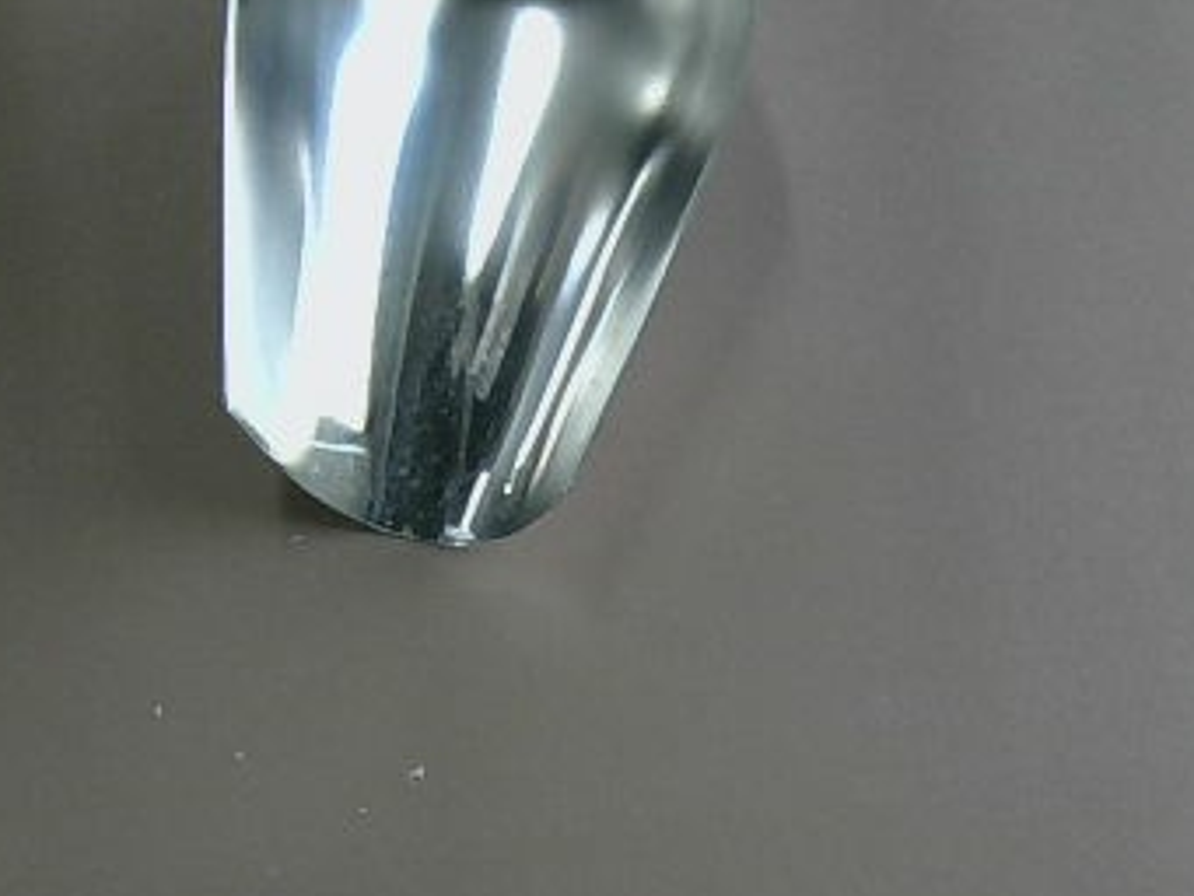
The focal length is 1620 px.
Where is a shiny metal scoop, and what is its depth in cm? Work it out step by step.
Pixel: (484, 75)
Edge pixels: (225, 201), (691, 201)
Size in the image = 691 - 225 = 466 px
Actual size: about 8.7 cm
Distance from the camera = focal length * actual size / size in the image = 1620 * 8.7 / 466 = 30.2 cm
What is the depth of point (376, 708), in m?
0.32
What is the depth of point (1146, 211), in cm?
33.5
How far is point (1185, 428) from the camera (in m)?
0.33
